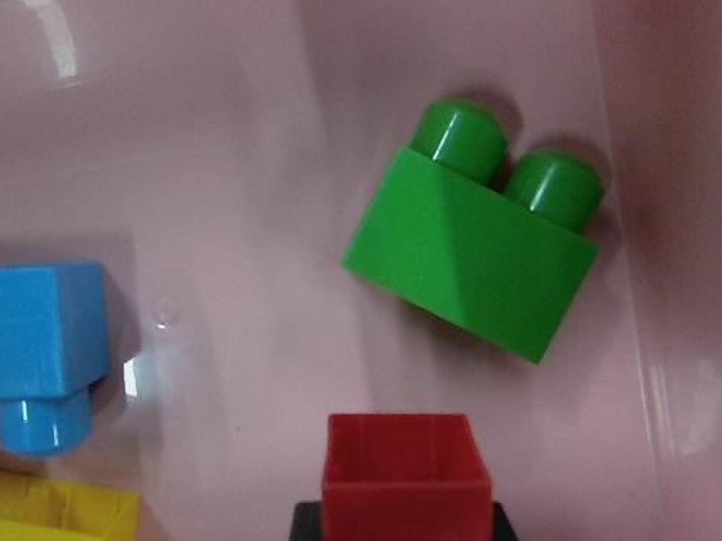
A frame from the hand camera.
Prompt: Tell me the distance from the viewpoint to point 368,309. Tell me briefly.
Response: About 22.1 centimetres from the camera.

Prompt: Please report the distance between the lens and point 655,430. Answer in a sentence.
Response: It's 22.1 centimetres away.

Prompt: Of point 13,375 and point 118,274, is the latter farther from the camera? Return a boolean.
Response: true

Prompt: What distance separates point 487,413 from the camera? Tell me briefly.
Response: Estimated at 22.2 centimetres.

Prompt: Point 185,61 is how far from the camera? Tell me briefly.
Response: 21.7 centimetres from the camera.

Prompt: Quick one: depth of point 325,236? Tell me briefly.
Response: 22.0 centimetres.

